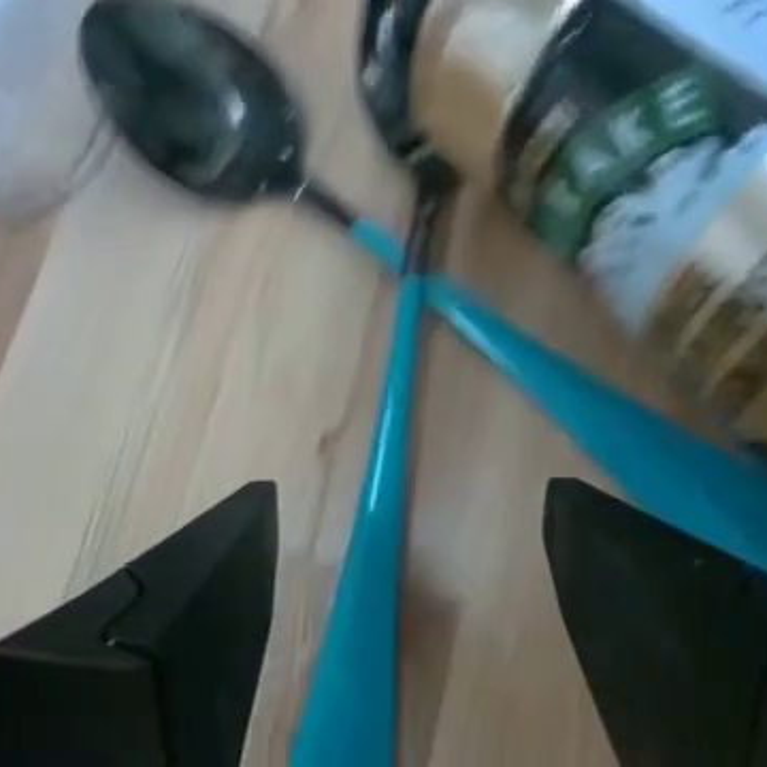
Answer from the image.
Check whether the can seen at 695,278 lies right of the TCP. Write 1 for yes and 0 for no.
1

